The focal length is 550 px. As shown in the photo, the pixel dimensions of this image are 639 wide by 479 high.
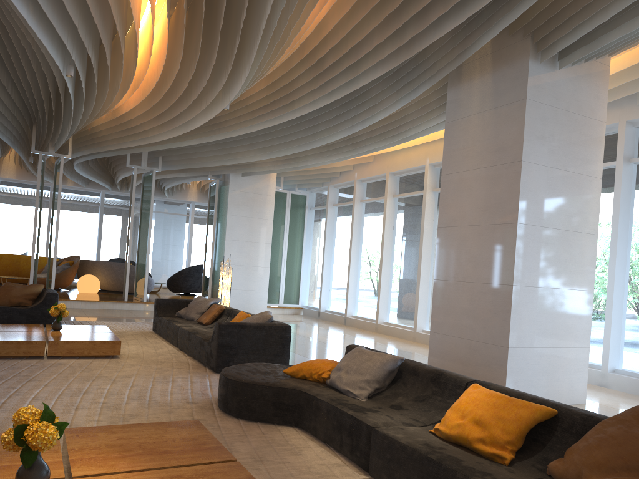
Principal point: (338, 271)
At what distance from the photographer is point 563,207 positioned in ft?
19.2

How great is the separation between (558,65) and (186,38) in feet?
17.4

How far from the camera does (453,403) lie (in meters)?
3.74

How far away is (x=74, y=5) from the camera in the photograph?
18.9 feet

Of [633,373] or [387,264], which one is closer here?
[633,373]

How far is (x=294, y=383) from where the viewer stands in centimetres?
448

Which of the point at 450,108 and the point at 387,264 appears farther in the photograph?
the point at 387,264

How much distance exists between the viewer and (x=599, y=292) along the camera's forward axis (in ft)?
25.1

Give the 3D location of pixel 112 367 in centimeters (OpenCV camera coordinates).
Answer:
(-251, 107, 615)

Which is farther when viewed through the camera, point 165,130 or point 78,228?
point 78,228

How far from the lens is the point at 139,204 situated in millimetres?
20200

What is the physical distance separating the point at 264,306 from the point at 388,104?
8.06 metres

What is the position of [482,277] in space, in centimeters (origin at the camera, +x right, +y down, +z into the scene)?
(153, 7, 591)

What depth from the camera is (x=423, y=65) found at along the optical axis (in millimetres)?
6455

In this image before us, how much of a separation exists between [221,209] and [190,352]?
25.4ft

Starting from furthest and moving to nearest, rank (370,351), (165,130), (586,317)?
(165,130) → (586,317) → (370,351)

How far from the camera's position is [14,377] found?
536cm

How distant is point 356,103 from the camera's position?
27.0 feet

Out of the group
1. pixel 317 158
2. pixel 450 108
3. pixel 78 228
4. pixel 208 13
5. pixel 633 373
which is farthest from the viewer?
pixel 78 228

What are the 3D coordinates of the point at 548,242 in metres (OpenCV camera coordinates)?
(2.18, -0.30, 5.75)

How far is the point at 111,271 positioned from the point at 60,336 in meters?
9.13

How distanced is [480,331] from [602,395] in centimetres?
207

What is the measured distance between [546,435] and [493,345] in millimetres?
2674
